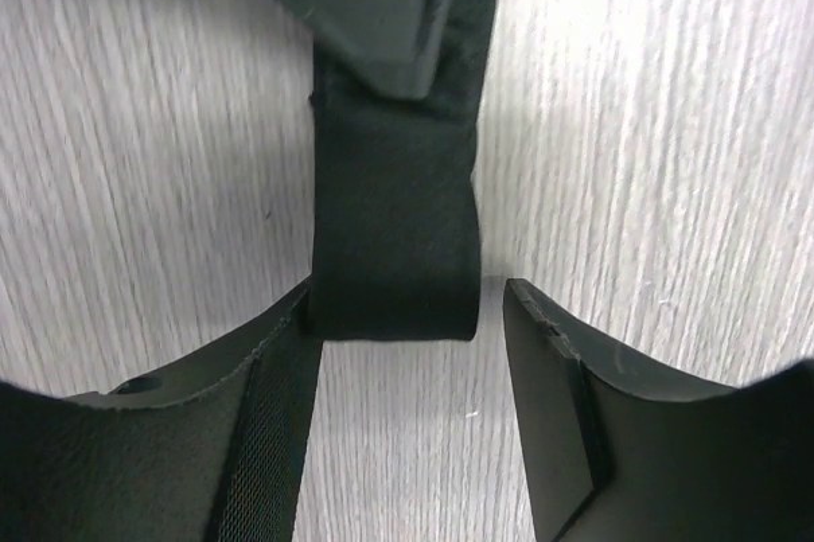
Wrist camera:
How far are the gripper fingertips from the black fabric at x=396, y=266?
0.024 meters.

